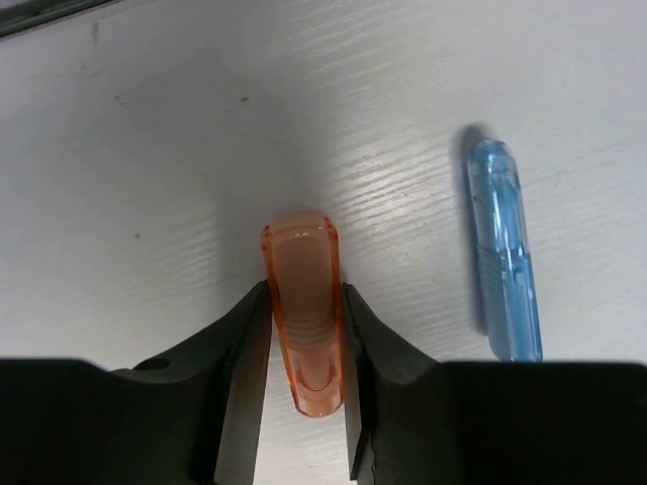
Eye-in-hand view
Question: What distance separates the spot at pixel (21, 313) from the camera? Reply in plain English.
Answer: Its depth is about 14.5 cm.

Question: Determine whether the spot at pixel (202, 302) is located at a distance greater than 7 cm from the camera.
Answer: yes

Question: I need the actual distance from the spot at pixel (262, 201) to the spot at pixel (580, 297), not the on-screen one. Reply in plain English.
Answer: About 13.5 cm, straight-line.

